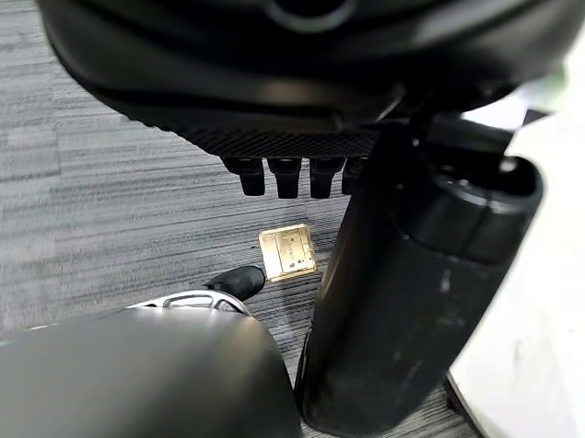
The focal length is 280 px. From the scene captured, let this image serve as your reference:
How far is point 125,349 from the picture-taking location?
0.093m

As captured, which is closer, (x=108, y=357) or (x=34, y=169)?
(x=108, y=357)

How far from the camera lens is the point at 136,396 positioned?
70mm

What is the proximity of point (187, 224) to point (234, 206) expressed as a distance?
0.344ft

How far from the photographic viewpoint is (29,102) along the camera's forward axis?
1.996ft

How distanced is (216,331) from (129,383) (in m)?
0.037

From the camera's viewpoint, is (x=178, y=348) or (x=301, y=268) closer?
(x=178, y=348)

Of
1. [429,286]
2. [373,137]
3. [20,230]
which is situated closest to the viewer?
[429,286]

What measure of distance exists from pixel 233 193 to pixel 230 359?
0.561m

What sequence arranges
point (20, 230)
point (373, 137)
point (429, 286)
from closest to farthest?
point (429, 286), point (373, 137), point (20, 230)

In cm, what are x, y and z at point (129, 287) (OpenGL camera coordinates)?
(-32.0, -13.7, -56.1)

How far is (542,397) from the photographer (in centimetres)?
27.7

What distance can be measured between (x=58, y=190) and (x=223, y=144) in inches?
26.31

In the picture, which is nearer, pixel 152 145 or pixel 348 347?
pixel 348 347

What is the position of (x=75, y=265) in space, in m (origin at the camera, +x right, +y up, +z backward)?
(-0.419, -0.091, -0.556)

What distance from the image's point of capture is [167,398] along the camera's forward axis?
0.231ft

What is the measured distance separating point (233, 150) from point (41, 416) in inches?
3.15

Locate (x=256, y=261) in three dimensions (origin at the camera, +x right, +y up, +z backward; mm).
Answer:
(-78, -96, -609)

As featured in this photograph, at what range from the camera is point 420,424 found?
0.590 metres

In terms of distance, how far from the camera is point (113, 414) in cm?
6.3

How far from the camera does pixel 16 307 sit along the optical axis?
525 mm

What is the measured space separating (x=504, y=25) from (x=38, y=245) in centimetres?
73.5

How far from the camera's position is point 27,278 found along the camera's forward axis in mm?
539
